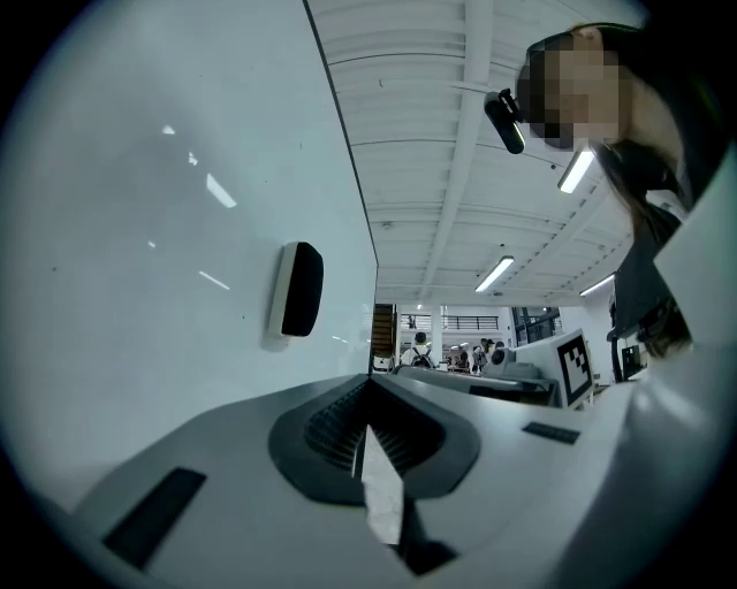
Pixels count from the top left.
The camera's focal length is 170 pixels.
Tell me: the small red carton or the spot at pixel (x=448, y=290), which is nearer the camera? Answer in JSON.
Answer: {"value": null}
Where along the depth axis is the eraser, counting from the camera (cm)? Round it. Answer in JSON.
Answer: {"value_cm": 19}
